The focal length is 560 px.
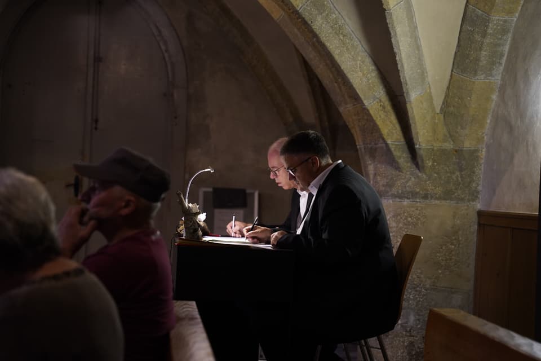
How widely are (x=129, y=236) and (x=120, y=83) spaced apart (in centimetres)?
561

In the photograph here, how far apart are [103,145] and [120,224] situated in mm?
5442

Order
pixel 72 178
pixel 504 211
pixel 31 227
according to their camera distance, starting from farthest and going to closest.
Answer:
pixel 72 178 > pixel 504 211 > pixel 31 227

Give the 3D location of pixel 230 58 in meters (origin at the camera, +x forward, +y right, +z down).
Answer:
(7.24, -0.51, -1.57)

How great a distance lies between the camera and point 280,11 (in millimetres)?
4297

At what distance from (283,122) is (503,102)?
10.6 feet

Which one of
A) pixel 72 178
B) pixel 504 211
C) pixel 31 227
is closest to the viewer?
pixel 31 227

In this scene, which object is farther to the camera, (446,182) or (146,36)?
(146,36)

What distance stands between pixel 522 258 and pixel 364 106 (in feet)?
5.30

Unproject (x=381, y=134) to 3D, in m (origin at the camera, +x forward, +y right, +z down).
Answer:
(4.51, 0.90, -0.37)

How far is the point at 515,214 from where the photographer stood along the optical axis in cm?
401

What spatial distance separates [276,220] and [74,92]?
2985 mm

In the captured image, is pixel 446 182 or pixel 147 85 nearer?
pixel 446 182

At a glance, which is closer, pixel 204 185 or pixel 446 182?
pixel 446 182

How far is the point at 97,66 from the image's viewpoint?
689 centimetres

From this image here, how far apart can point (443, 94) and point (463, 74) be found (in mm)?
212

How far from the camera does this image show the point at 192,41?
7086 millimetres

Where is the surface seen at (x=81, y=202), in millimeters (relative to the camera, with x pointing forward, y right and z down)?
(1896, -638, 73)

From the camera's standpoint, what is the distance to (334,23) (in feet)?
13.9

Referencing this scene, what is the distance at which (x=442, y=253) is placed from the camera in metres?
4.42

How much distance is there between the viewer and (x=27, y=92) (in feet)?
21.8

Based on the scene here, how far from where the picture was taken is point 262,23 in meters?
6.58

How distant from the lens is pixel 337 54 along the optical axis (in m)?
4.30
